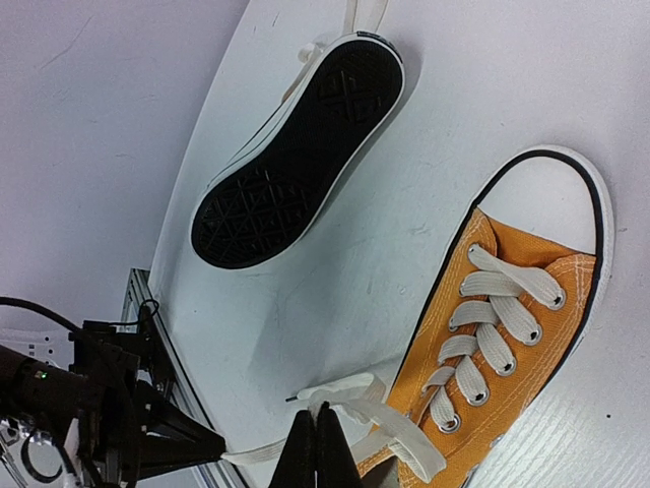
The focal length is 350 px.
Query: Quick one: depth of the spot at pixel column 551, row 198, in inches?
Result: 4.9in.
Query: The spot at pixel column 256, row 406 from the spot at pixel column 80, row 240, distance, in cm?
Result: 48.5cm.
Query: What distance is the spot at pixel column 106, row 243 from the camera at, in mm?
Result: 594mm.
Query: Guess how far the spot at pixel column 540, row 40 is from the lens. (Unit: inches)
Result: 6.6in.
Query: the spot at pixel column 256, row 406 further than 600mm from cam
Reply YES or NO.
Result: NO.
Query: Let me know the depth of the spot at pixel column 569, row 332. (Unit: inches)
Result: 4.6in.
